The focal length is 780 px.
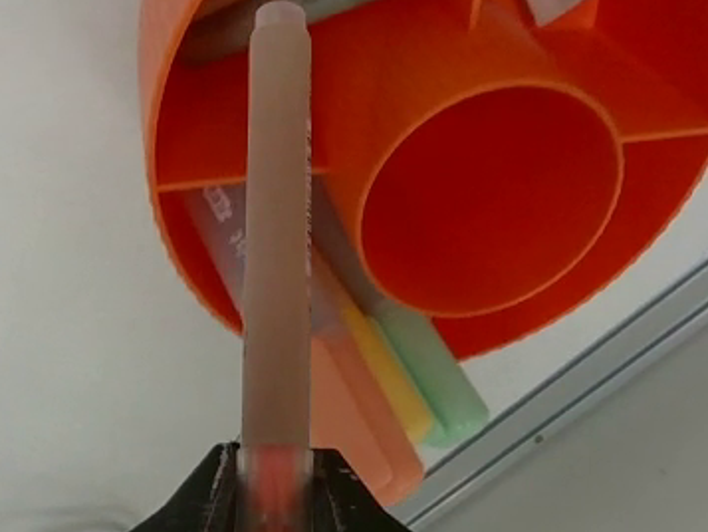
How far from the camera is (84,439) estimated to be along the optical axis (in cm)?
35.5

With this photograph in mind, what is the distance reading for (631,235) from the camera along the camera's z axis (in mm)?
231

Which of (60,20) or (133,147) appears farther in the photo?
(133,147)

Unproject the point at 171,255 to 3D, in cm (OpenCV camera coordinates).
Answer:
(-4.6, -0.3, 19.3)

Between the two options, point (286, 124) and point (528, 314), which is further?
point (528, 314)

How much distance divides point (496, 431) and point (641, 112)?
26.7 cm

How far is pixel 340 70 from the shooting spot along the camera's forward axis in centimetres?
18.7

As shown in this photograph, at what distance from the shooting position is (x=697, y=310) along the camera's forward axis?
428 millimetres

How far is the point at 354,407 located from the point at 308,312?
6.2 cm

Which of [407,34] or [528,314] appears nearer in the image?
[407,34]

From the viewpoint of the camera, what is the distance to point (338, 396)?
0.190m

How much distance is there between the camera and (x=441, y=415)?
211mm

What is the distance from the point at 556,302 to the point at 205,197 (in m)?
0.107

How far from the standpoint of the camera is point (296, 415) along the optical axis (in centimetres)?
12.4

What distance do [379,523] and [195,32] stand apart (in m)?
0.152

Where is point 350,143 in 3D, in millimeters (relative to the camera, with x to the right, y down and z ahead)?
(-1, -26, 174)

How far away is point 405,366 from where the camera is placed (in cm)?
21.3
